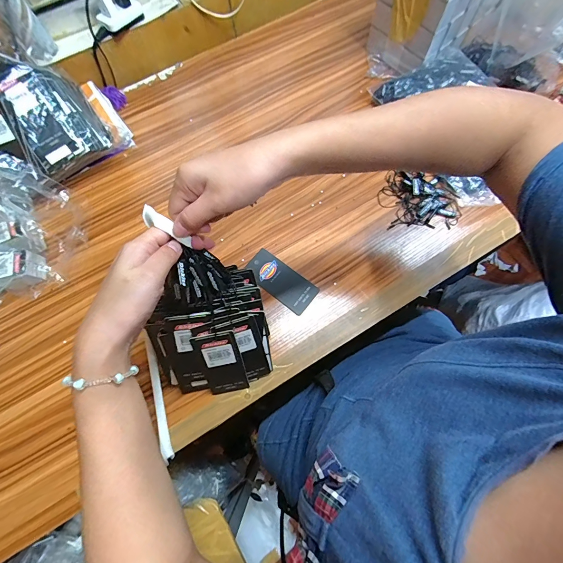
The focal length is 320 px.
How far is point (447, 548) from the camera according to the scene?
0.547ft

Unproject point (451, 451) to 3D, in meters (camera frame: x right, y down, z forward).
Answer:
(0.116, 0.116, 0.215)

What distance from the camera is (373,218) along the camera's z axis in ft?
1.615

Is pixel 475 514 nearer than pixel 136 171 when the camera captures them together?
Yes

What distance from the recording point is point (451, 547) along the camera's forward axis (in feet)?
0.548

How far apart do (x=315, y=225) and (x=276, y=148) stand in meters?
0.254

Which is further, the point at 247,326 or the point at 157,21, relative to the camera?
the point at 157,21

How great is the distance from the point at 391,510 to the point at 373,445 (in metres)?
0.060

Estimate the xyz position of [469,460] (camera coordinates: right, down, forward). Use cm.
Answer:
(12.4, 11.8, 20.8)

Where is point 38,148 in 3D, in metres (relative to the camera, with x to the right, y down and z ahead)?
(-0.353, -0.194, 0.459)

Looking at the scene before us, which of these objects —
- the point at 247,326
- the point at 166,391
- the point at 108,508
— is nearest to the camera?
the point at 108,508

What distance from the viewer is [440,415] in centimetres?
24.9

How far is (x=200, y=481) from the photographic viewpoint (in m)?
0.533

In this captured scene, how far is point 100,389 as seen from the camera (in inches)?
9.22

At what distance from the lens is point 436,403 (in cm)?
25.7

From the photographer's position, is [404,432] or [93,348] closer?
[93,348]

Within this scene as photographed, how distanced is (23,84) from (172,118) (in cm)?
20.9

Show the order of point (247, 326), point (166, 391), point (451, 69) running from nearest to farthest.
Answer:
1. point (247, 326)
2. point (166, 391)
3. point (451, 69)

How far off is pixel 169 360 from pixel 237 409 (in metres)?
0.113

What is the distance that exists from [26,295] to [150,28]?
0.504 m

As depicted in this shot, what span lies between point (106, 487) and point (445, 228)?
51.5 centimetres

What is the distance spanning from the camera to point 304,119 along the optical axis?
577 mm

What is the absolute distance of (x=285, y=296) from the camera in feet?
1.489
